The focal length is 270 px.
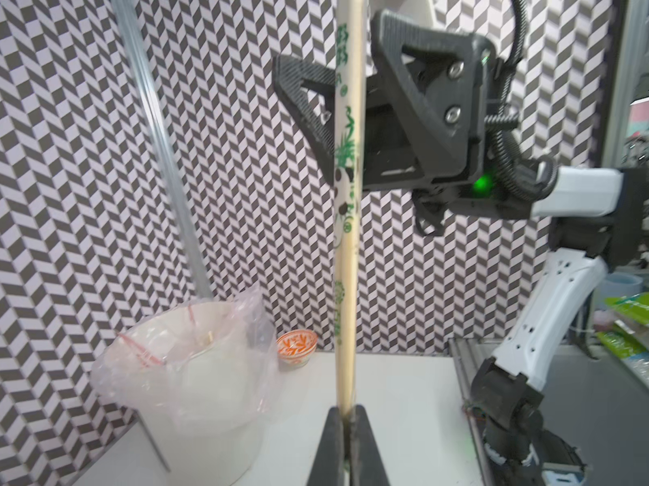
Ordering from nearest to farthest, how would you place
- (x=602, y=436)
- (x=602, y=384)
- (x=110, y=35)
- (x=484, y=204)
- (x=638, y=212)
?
(x=484, y=204) < (x=638, y=212) < (x=602, y=436) < (x=602, y=384) < (x=110, y=35)

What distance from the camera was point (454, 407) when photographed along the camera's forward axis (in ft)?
1.661

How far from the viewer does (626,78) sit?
1.518 ft

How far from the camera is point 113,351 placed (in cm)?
38.6

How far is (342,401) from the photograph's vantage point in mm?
85

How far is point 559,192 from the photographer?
0.292 meters

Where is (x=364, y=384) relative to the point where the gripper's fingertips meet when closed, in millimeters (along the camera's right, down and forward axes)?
(88, 245, 502)

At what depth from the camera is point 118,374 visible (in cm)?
34.4

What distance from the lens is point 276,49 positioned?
62.5 cm

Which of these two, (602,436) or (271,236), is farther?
(271,236)

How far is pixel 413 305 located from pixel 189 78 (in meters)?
0.759

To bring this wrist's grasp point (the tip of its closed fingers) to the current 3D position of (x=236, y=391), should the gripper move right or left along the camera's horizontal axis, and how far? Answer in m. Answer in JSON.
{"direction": "left", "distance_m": 0.132}

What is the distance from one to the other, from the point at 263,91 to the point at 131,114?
1.032ft

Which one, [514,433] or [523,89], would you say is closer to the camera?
[514,433]

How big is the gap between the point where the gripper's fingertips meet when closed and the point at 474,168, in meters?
0.152

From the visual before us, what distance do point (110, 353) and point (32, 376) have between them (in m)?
0.224

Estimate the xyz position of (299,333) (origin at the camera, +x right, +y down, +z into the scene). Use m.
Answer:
(-0.065, 0.233, 0.727)

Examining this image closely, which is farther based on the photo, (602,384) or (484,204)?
(602,384)

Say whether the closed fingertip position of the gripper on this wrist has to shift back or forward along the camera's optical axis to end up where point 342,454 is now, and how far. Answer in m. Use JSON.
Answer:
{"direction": "back", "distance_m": 0.024}

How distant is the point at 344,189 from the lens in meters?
0.076

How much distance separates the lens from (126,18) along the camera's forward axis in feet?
2.159

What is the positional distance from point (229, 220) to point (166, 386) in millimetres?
488

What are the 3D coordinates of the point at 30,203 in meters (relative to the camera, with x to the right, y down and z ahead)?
(-0.497, -0.060, 0.485)

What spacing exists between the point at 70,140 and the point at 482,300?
930 millimetres

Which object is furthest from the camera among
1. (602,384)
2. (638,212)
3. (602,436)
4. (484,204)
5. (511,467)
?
(602,384)

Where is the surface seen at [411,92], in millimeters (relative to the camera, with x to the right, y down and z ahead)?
(40, -64, 128)

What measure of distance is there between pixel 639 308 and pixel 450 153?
0.683 metres
